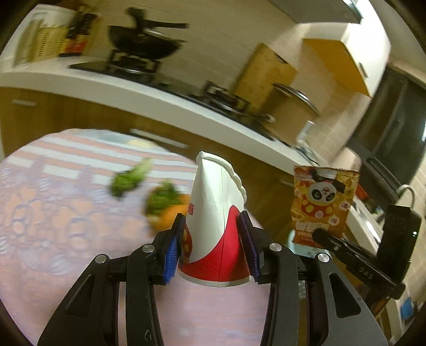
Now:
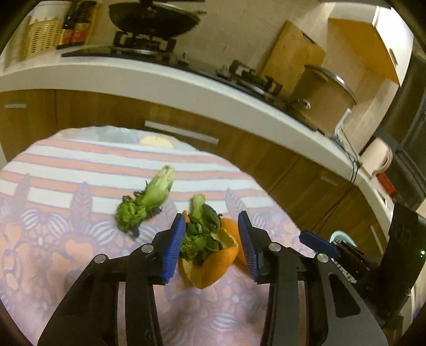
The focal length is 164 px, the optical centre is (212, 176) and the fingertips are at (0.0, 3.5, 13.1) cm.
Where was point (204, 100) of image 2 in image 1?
[176, 115]
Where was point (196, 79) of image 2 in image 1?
[172, 99]
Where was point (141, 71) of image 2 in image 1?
[131, 91]
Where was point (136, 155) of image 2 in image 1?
[125, 151]
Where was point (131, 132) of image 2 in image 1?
[121, 135]
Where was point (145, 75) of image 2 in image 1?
[131, 93]
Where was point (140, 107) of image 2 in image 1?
[128, 118]
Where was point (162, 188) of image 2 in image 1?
[142, 171]
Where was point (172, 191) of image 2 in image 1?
[150, 176]
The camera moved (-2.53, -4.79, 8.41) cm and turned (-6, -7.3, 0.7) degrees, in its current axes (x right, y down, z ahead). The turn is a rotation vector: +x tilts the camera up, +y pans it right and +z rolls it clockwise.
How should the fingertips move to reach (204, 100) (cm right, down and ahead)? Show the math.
Same point in image 1: (176, 115)
Lens distortion: small
Corrected for the turn = (176, 115) rotated by (6, 7.3, -0.7) degrees = (195, 96)
Disparity in x = 195 - 204 = -9 px, too small to triangulate
Depth by eye ~ 25.1 cm
Right of the camera ~ -1.4 cm
Down from the camera ~ -12.6 cm
Offset = (right, down, depth) - fingertips = (-1.4, -12.6, 25.1) - (0.0, 3.5, 13.1) = (-1.4, -16.1, 12.0) cm
Would closing now pinch that exact spot? no
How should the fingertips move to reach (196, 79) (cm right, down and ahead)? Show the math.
Same point in image 1: (172, 99)
Lens distortion: too large to triangulate
Depth by eye ~ 24.9 cm
Right of the camera ~ -2.9 cm
Down from the camera ~ -16.8 cm
Offset = (right, down, depth) - fingertips = (-2.9, -16.8, 24.9) - (0.0, 3.5, 13.1) = (-2.9, -20.3, 11.8) cm
Would closing now pinch that exact spot? no
